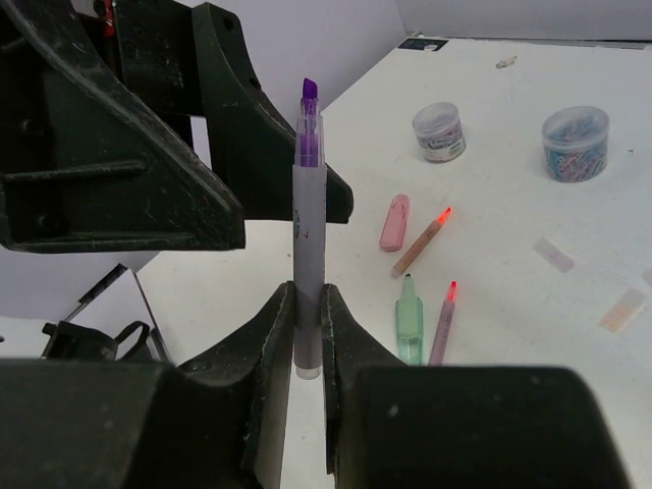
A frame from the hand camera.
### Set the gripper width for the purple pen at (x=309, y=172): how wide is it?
1.0 cm

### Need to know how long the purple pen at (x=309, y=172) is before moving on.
10.6 cm

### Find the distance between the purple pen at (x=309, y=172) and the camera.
12.6 cm

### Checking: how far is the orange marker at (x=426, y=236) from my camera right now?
45.4 cm

